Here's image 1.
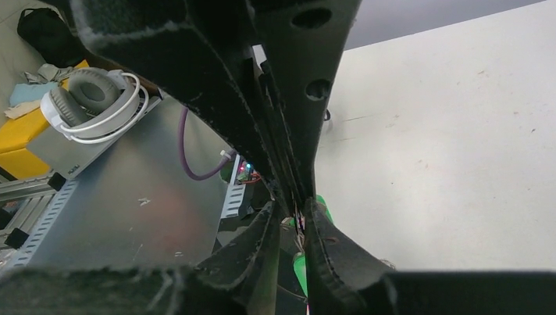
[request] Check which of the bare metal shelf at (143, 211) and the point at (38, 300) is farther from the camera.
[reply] The bare metal shelf at (143, 211) is the more distant one.
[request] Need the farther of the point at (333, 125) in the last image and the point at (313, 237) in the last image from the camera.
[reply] Probably the point at (333, 125) in the last image.
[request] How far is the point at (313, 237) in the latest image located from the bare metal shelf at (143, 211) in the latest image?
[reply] 48.1 centimetres
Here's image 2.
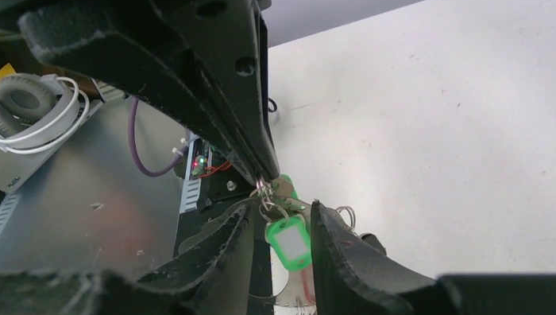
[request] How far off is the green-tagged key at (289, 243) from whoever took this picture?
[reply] The camera is 17.3 centimetres from the green-tagged key at (289, 243).
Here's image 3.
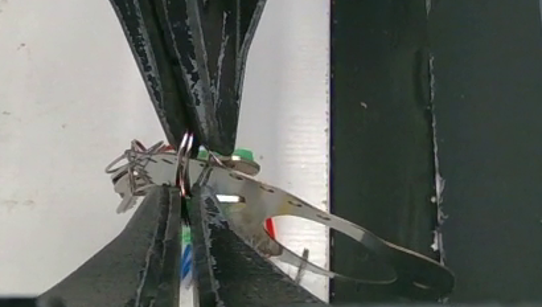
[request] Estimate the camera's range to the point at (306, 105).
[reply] I'd estimate 37.5 centimetres.
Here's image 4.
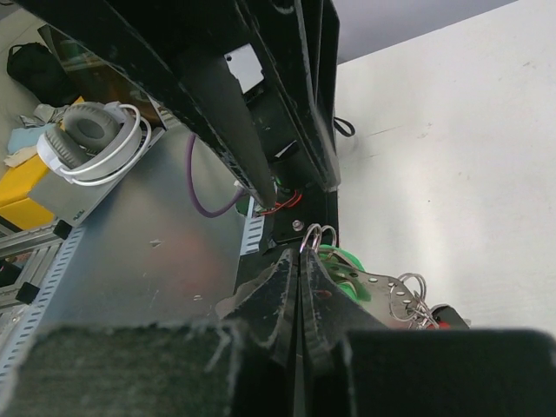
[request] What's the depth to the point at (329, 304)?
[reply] About 8.8 centimetres from the camera.
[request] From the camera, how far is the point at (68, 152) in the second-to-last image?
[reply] The depth is 37.2 centimetres.
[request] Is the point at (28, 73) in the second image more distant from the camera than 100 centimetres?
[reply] nope
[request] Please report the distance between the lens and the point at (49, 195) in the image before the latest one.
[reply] Looks like 36.5 centimetres.
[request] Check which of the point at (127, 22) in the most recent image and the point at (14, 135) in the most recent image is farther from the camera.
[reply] Looks like the point at (14, 135) in the most recent image.
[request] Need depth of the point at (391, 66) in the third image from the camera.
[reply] I'd say 37.9 centimetres.
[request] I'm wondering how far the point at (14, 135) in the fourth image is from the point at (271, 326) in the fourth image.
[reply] Around 287.4 centimetres, point to point.
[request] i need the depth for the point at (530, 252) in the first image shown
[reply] Somewhere near 29.2 centimetres.
